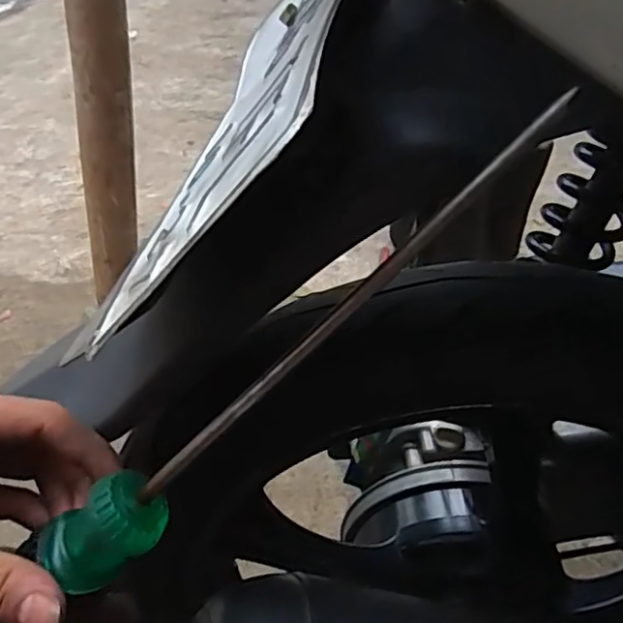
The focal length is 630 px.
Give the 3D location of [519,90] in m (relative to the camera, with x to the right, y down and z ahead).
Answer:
(0.060, -0.064, 0.178)

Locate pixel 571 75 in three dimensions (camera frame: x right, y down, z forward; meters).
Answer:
(0.071, -0.065, 0.169)

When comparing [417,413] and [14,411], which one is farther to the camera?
[417,413]

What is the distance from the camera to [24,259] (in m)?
1.119

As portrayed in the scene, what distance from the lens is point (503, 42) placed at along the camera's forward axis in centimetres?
17.9

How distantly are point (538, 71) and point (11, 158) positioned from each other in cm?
141.9

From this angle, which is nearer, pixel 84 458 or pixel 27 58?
pixel 84 458

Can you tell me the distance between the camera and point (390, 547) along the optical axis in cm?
41.7

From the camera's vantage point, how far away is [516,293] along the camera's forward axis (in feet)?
1.024

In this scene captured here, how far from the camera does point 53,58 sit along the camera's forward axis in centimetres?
183.3

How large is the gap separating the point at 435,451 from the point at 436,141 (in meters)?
0.327

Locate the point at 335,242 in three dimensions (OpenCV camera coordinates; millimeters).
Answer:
(8, -24, 213)

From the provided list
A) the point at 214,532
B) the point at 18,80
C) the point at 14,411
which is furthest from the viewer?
the point at 18,80

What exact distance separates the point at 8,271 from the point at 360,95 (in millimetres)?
1032

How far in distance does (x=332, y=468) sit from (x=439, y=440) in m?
0.378

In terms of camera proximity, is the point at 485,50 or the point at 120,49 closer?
the point at 485,50

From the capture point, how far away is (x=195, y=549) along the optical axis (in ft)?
1.285

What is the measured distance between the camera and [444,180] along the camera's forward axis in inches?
7.42

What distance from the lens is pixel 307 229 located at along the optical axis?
0.702 ft

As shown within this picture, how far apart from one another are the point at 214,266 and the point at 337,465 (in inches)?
25.21

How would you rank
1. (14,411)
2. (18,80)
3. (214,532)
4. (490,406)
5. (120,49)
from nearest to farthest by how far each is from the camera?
(14,411) → (490,406) → (214,532) → (120,49) → (18,80)

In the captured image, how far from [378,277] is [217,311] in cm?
8.3

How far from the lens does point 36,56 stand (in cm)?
186.6
